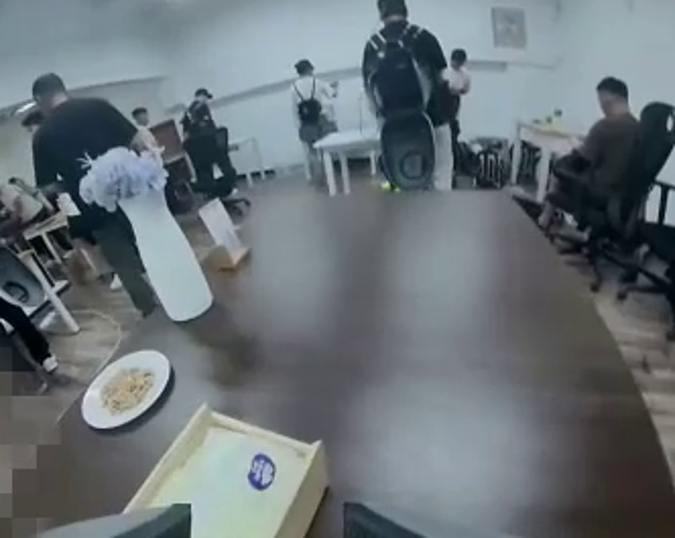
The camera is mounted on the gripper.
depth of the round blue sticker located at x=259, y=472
about 7.3 inches
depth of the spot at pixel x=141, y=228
about 17.5 inches
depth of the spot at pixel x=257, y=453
about 8.0 inches
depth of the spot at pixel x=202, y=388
about 14.5 inches
